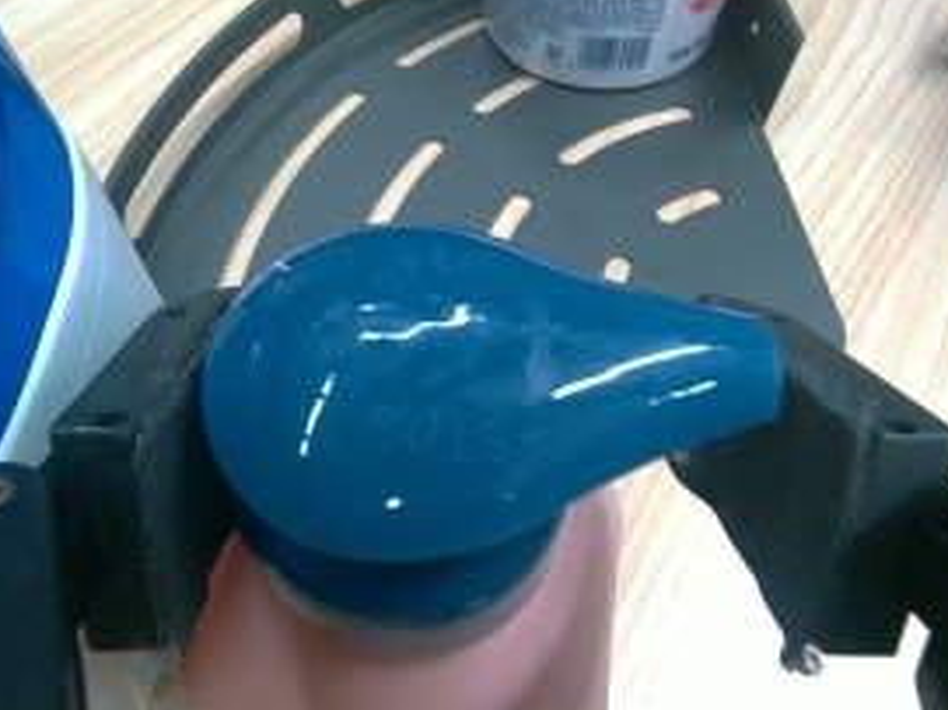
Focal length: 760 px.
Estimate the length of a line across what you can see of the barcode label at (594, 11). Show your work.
Physical span ≈ 8.3 cm
Endpoints: (485, 2), (711, 22)
Apparent span = √((711 − 485)² + (22 − 2)²) = 227 px
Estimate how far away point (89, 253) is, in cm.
8.2
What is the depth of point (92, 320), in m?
0.077
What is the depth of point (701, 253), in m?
0.247
